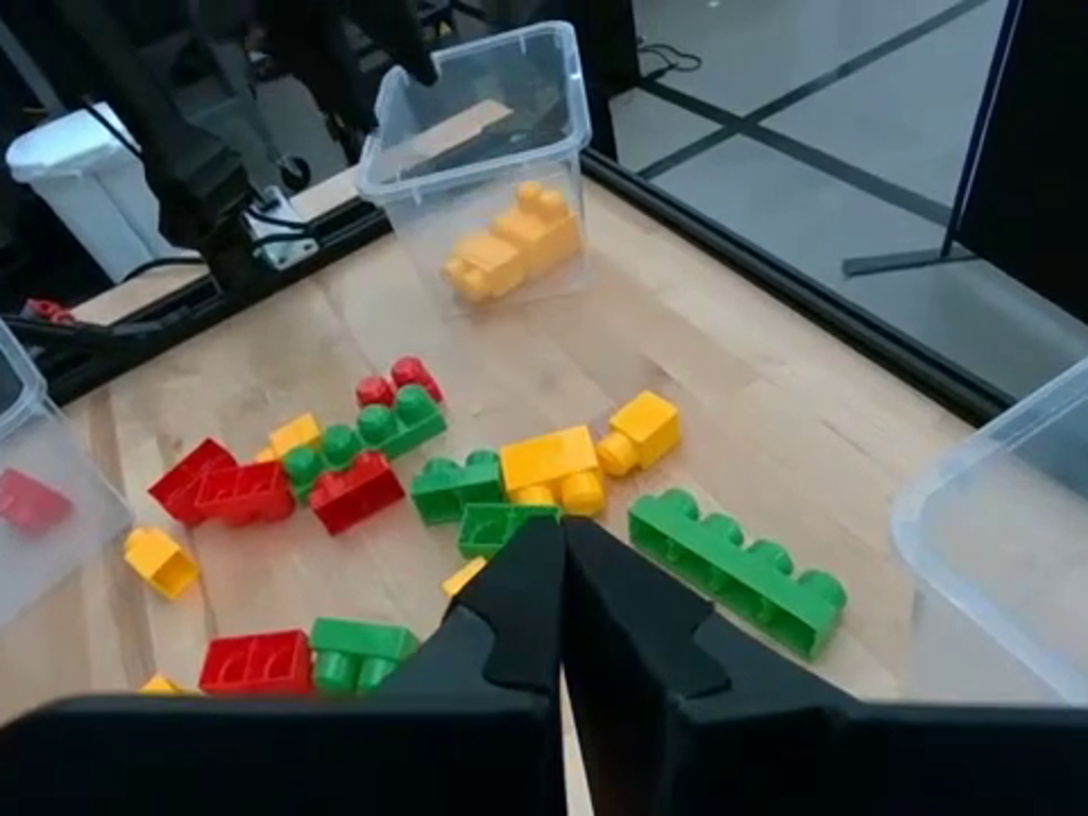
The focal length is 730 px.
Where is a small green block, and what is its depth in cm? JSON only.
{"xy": [452, 486], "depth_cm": 49.7}
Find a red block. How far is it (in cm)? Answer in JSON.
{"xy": [259, 665], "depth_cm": 44.1}
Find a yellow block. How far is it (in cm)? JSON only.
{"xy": [159, 558], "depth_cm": 52.5}
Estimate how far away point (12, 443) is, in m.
0.495
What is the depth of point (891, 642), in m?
0.388
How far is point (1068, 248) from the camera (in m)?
1.418
